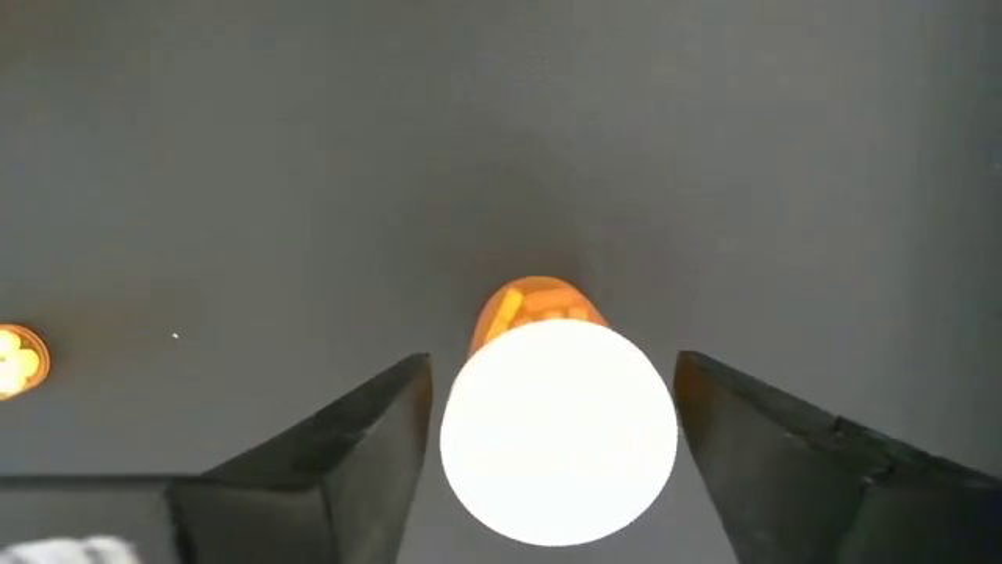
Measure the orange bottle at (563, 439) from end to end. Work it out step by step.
Actual size: about 4.6 cm
Edge pixels: (472, 348), (639, 516)
Size in pixels = sqrt((639 - 472)^2 + (516 - 348)^2) = 237 px
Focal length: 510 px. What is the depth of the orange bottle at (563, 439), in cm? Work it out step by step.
Depth = focal length * actual size / size in pixels = 510 * 4.6 / 237 = 9.9 cm
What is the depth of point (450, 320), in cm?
15.8
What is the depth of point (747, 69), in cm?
14.2
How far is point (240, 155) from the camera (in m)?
0.147
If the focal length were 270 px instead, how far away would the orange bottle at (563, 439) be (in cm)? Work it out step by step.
Depth = focal length * actual size / size in pixels = 270 * 4.6 / 237 = 5.2 cm
